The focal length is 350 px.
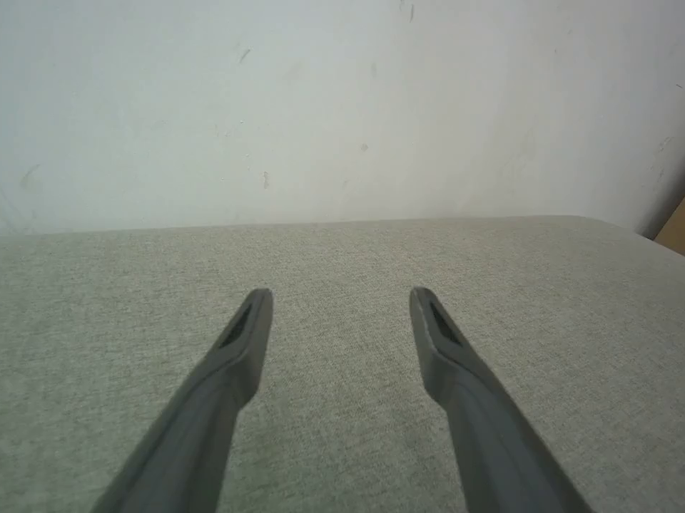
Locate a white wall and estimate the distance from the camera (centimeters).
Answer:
(327, 106), 40.6 centimeters

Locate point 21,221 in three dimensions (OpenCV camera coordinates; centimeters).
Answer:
(-31.3, -3.4, 34.0)

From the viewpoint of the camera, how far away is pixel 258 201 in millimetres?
435

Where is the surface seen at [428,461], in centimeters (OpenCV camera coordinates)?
(3.5, 8.3, 14.1)

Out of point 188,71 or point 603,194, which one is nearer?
point 188,71

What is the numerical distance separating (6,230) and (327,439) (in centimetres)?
38.8

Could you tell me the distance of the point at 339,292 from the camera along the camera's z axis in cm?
24.0

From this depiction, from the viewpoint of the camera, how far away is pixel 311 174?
0.446m

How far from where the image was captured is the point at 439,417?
0.524ft

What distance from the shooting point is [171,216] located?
0.399 m

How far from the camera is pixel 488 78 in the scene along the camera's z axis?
1.574 feet

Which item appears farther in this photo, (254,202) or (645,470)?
(254,202)

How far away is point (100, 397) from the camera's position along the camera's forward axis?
0.486 ft

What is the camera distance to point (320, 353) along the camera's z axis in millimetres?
187

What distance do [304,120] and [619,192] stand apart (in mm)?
822

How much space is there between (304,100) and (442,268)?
245 millimetres

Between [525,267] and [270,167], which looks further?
[270,167]

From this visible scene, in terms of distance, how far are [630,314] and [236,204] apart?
406 mm
